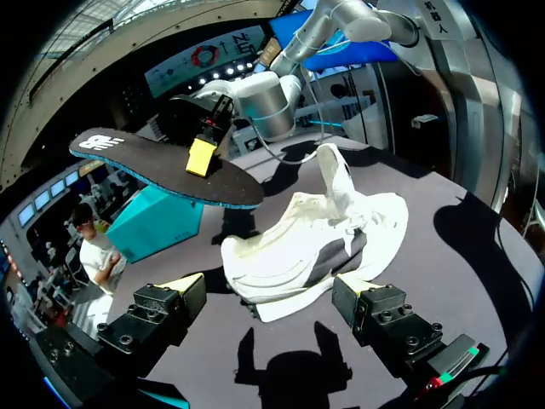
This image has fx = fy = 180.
Which of the spot at column 129, row 218 and the spot at column 226, row 257 is the camera farther from?
Options: the spot at column 129, row 218 | the spot at column 226, row 257
the spot at column 129, row 218

How far is the spot at column 159, row 123 from where the picture was taken?
Options: 10.1cm | 21.6cm
21.6cm

How much more remote from the camera is the spot at column 163, row 281 than the spot at column 359, row 328?
Options: 56.7cm | 235.3cm | 115.6cm | 27.9cm
27.9cm

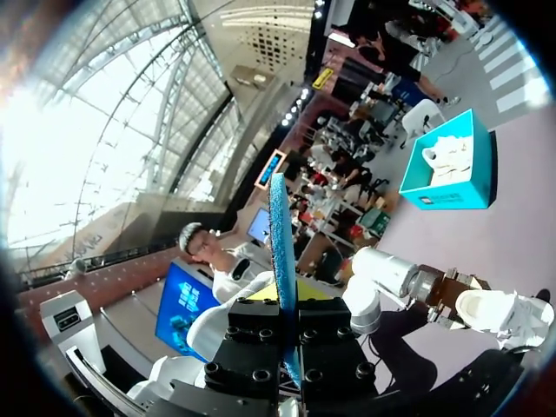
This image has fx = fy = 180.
Which of the spot at column 373, row 212 and the spot at column 287, row 137 is the camera farther from?
Options: the spot at column 287, row 137 | the spot at column 373, row 212
the spot at column 287, row 137

How far is the spot at column 151, row 125 from where the picture was taken?
Options: 88.0cm | 308.6cm | 164.8cm | 47.0cm
308.6cm

How much more remote from the camera is the spot at column 339, row 66 than the spot at column 262, row 258?
Options: 562.0cm | 304.6cm
304.6cm

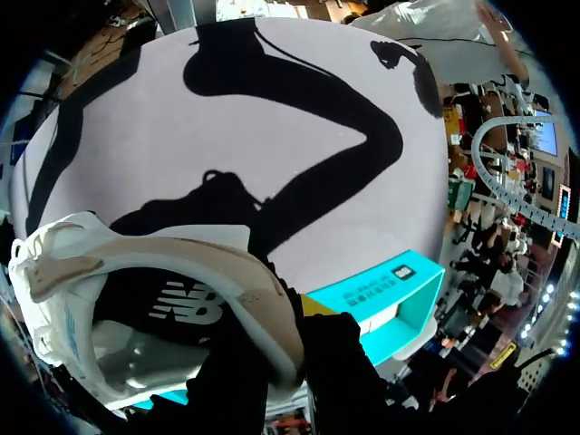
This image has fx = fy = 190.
Which of the spot at column 154, row 136 and the spot at column 305, row 281 is the camera farther from?
Options: the spot at column 305, row 281 | the spot at column 154, row 136
the spot at column 305, row 281

How far is the spot at column 217, row 215 from where the picture was taken?
Options: 63.2cm | 122.3cm | 16.9cm | 32.7cm
32.7cm

How much more remote from the camera is the spot at column 437, row 285 than the spot at column 156, row 111?
Options: 16.3cm | 8.2cm
16.3cm

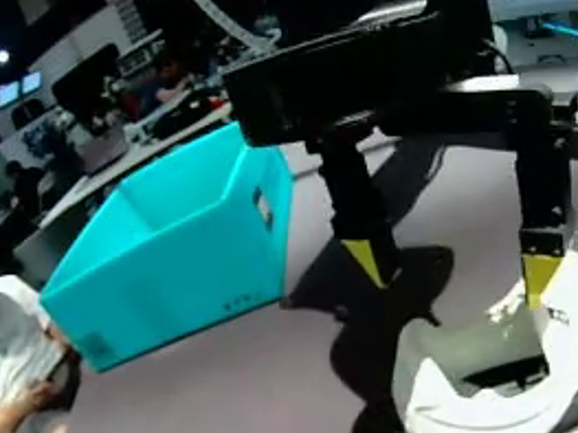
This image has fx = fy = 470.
Which of the spot at column 115, row 170 and the spot at column 137, row 1 is the camera farther from?
Options: the spot at column 137, row 1 | the spot at column 115, row 170
the spot at column 137, row 1

How far is the spot at column 315, row 229 from where the picture was taken?
Options: 64.5cm | 118.7cm | 35.1cm
64.5cm

How much more remote from the camera is the spot at column 97, row 126 than the spot at column 174, row 220?
Options: 939.5cm | 491.9cm
491.9cm

